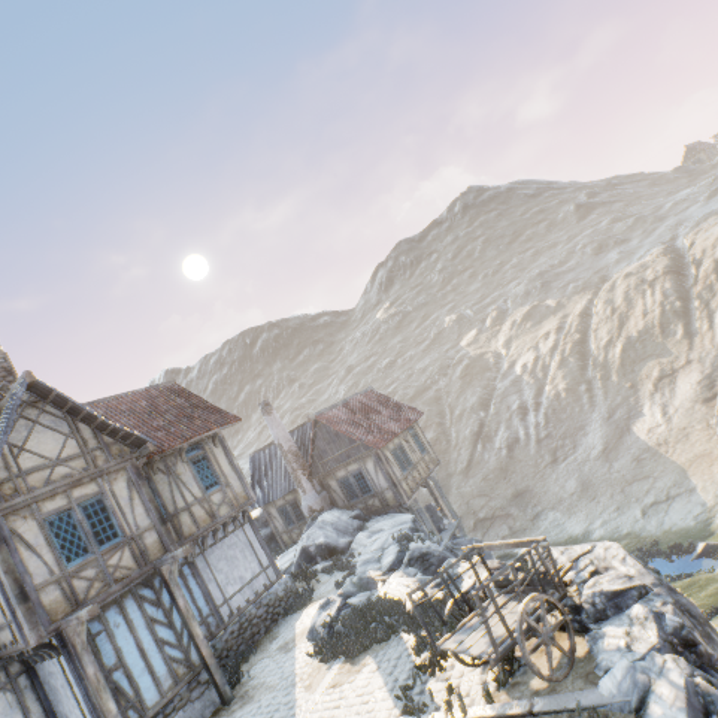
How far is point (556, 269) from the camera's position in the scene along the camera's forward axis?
3024 inches

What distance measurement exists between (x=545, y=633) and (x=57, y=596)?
1037 centimetres

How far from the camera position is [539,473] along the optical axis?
4170cm

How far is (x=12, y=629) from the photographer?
998 cm

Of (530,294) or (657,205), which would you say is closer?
(530,294)

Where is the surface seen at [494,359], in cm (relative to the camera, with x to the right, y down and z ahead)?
(1712, 22, 6310)

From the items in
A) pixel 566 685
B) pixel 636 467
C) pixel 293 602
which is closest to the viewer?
pixel 566 685

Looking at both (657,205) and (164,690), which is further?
(657,205)

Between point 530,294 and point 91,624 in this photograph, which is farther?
point 530,294

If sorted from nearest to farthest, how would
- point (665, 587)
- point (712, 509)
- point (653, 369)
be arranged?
point (665, 587)
point (712, 509)
point (653, 369)

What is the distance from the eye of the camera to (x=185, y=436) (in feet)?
53.1

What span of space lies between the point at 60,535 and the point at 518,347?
57.9m

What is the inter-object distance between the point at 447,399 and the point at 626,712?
56096mm

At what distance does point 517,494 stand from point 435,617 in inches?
1312

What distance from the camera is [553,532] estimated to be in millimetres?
34936

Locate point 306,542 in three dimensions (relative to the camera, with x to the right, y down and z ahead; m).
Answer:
(-2.39, 8.23, 20.83)

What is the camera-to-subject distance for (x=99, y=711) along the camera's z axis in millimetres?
10024

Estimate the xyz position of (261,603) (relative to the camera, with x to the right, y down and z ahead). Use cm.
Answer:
(-341, 856, 1606)

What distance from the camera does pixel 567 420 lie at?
4469cm

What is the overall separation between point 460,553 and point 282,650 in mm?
6667

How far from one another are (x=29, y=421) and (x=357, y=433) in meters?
15.3

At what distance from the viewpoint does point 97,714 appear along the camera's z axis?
9982 millimetres

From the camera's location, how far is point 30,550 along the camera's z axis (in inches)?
409
